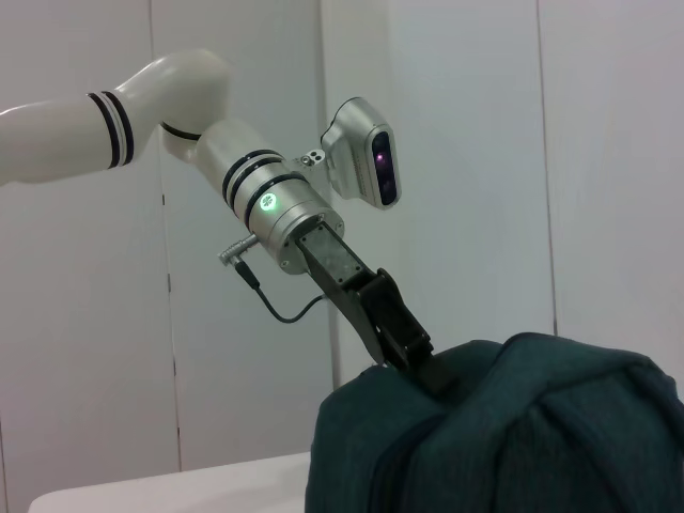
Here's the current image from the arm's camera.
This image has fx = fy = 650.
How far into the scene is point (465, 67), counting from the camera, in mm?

848

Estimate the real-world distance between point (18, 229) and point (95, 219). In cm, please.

15

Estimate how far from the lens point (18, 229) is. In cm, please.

134

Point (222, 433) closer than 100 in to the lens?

Yes

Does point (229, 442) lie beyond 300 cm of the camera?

No

